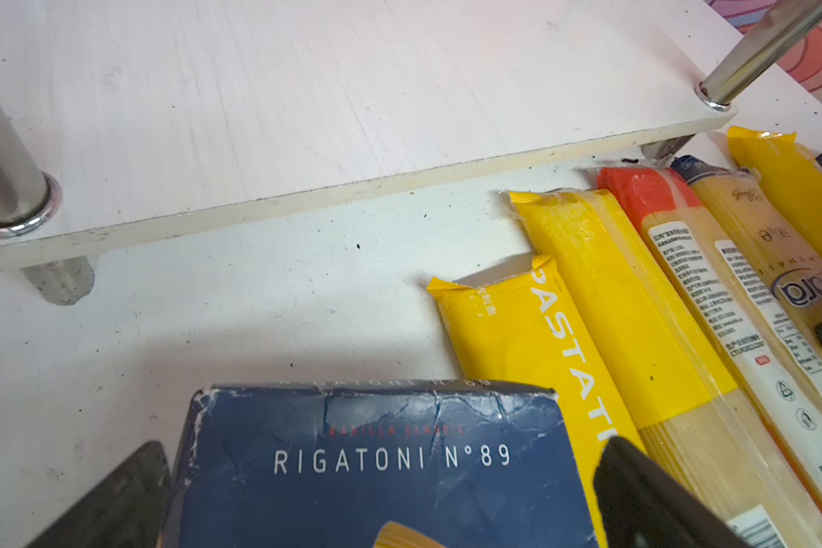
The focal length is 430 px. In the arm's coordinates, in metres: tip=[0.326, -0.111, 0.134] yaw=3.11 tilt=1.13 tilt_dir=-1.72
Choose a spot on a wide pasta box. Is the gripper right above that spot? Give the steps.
Wide pasta box: at (391, 496)
Where the gripper would land: (333, 504)
Offset right in the image ≈ 0.020 m
Offset up in the image ≈ 0.003 m
Image right, in the arm's axes = (cos(yaw), sin(yaw)) = (cos(3.11), sin(3.11)) = (-1.000, 0.032)
Image up, in the arm's axes = (-sin(yaw), cos(yaw)) = (-0.032, -1.000)
Move = offset right * image right + offset up * image up = 0.020 * (-1.000, 0.032) + 0.003 * (-0.032, -1.000) = (-0.020, -0.002) m
New position = tip + move = (0.326, -0.111) + (-0.020, -0.002) = (0.306, -0.113) m
Distance to move = sqrt((-0.020)^2 + (-0.002)^2) = 0.02010 m
Lined up (within 0.02 m)? 0.02010 >= 0.02, so no
